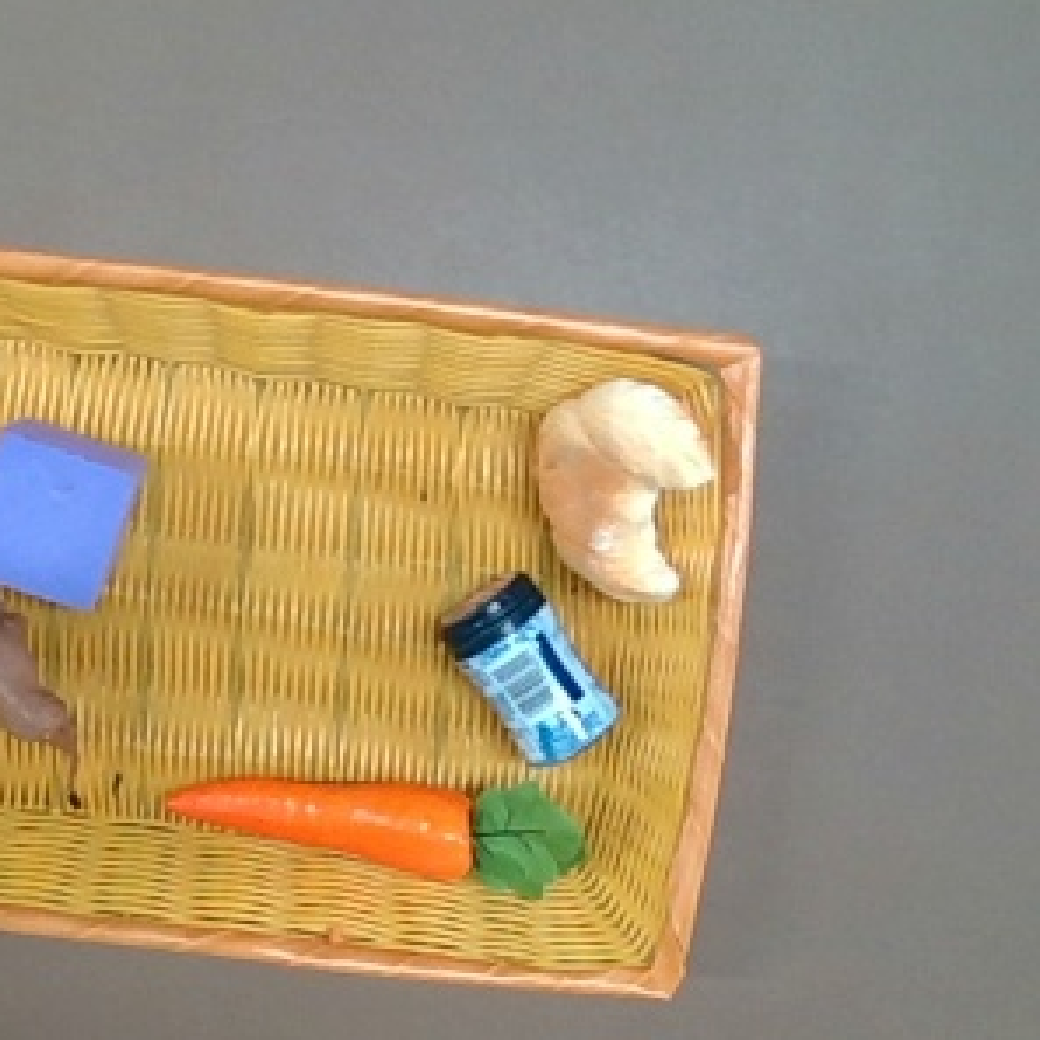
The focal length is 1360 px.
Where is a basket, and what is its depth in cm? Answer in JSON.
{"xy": [334, 439], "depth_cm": 61.3}
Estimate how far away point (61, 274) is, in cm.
54.2
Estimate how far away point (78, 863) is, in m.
0.62
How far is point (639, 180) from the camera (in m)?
0.60
